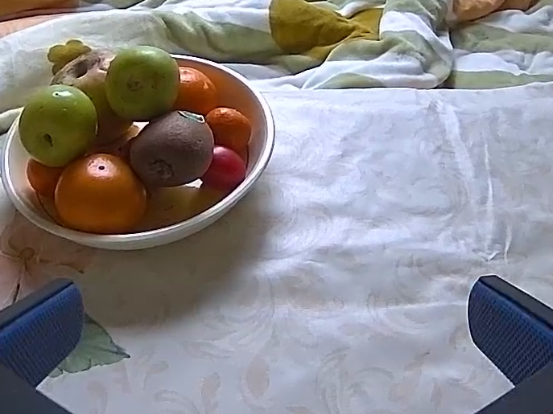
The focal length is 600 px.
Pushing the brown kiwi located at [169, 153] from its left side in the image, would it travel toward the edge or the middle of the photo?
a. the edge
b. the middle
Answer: b. the middle
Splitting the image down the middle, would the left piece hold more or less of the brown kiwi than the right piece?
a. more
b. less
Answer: a. more
